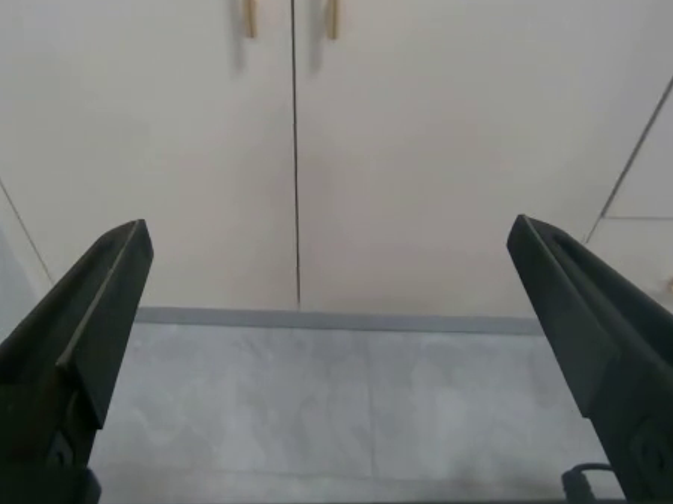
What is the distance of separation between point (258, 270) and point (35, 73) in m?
0.365

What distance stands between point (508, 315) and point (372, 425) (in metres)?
0.269

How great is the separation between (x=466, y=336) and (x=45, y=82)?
29.03 inches

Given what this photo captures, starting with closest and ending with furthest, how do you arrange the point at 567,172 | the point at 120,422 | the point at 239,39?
the point at 239,39 < the point at 567,172 < the point at 120,422

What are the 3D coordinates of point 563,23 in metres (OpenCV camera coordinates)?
(0.213, -0.217, 0.477)

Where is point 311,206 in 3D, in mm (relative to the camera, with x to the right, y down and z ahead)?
(-35, -58, 618)

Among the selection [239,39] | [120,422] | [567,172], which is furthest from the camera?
[120,422]

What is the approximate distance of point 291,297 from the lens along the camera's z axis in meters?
0.739

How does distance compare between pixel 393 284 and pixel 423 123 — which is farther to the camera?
pixel 393 284

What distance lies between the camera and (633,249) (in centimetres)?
68.5

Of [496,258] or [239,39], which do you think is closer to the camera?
[239,39]

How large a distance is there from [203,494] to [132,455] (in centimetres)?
12.2

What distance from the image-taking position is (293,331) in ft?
2.815

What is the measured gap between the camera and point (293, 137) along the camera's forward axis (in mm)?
551

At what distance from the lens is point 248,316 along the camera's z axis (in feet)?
2.773

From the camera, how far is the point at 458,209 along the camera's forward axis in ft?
2.063

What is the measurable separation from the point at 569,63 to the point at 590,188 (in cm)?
17.3

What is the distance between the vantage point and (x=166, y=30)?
46.4 centimetres

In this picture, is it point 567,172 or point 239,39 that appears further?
point 567,172

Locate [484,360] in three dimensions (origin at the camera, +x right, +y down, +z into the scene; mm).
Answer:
(246, 182, 843)

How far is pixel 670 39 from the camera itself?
0.495m

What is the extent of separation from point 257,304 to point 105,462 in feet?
1.028

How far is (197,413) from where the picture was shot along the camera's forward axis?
0.732m
